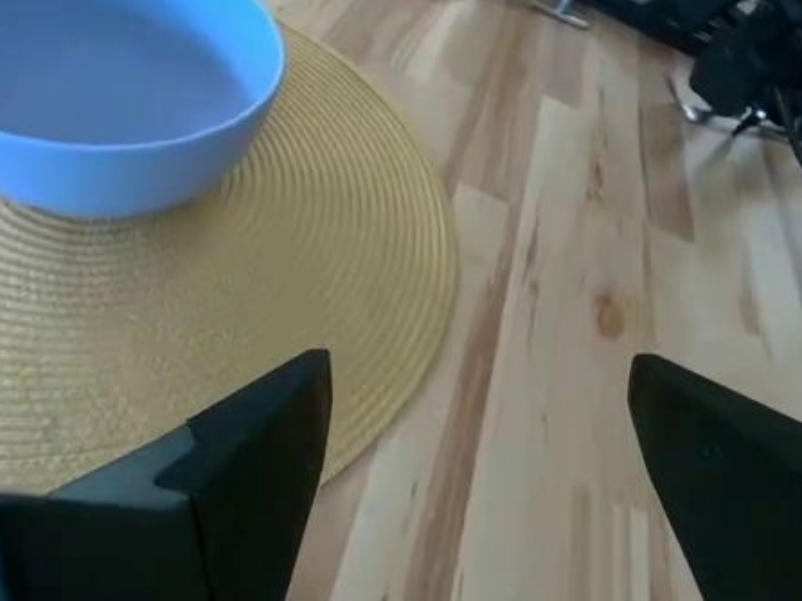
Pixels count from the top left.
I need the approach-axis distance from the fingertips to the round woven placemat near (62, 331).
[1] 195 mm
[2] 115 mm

2

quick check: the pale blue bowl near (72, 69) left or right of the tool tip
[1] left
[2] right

1

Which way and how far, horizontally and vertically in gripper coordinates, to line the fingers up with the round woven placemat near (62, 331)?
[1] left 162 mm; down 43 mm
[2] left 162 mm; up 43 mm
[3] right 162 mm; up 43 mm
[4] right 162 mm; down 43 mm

1

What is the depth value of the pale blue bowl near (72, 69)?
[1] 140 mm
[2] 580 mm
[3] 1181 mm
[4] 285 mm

4

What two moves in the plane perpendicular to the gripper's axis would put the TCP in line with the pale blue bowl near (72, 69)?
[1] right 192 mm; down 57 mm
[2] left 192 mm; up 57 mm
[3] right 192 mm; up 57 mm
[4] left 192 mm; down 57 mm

2

